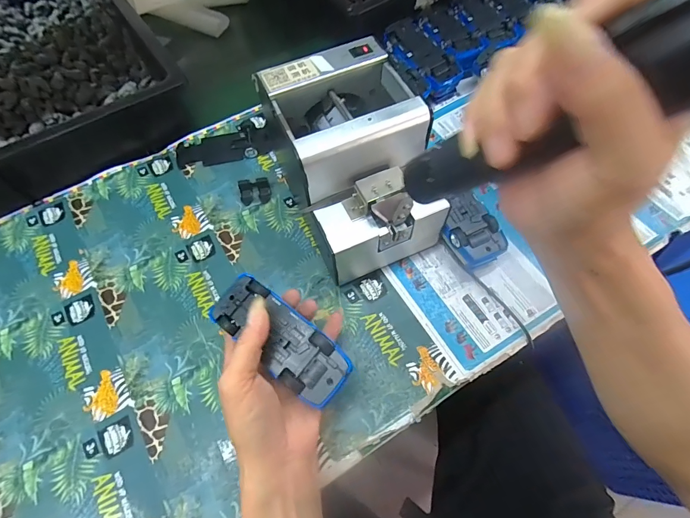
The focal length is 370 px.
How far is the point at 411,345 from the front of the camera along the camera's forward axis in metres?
0.375

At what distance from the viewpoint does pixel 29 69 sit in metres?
0.499

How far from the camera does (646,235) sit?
1.399 ft

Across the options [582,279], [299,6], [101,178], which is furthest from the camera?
[299,6]

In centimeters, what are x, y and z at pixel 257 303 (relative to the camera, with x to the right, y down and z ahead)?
(-6.9, 3.6, 29.3)

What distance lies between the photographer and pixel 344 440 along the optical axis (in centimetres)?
33.9

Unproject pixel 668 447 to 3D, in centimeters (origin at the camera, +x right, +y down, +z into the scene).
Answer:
(22.4, 13.0, 25.6)

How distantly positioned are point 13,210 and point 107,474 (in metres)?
0.347

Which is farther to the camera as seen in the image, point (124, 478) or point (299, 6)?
point (299, 6)

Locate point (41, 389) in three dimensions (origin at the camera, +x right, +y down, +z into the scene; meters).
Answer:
(-0.302, 0.129, 0.369)

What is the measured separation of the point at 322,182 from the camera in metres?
0.351

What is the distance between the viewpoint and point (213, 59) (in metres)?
0.742

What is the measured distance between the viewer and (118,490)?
32.8 cm

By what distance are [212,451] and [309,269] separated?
19.9 cm

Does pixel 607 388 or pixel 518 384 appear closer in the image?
pixel 607 388

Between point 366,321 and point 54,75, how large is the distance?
0.514 metres

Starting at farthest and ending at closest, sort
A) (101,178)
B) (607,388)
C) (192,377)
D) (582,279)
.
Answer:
(101,178) → (192,377) → (607,388) → (582,279)

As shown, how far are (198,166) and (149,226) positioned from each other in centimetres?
10.1

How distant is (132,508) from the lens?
0.321m

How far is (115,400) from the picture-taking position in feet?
1.190

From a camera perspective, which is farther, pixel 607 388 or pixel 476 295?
pixel 476 295

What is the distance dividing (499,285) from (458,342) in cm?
7.9

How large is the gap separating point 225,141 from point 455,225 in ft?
1.074
